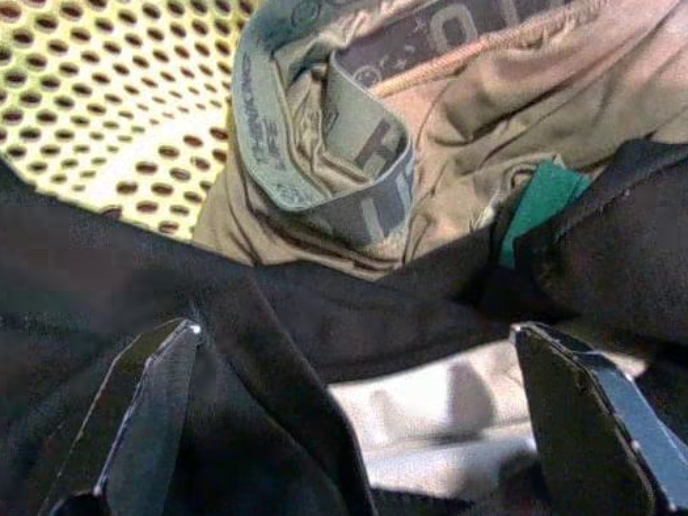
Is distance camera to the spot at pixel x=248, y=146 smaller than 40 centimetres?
Yes.

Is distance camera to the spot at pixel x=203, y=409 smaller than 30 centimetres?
Yes.

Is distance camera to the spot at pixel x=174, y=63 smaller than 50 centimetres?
Yes.

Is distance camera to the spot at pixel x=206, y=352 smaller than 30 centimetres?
Yes.

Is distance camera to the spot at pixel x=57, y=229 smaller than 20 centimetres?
Yes.

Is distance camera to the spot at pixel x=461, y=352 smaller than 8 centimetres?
No.

